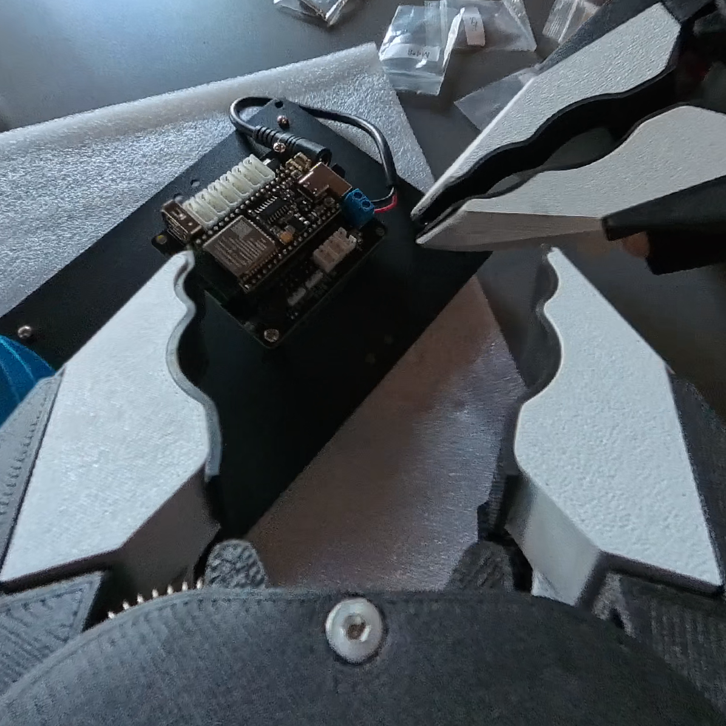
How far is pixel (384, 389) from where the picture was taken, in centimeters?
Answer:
19.3 centimetres
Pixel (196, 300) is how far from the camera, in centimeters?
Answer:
12.9 centimetres
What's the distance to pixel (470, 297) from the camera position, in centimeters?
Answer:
20.2 centimetres
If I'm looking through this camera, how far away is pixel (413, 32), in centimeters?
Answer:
24.3 centimetres
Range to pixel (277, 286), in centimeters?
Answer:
17.4 centimetres
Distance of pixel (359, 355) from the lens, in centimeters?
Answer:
18.9 centimetres
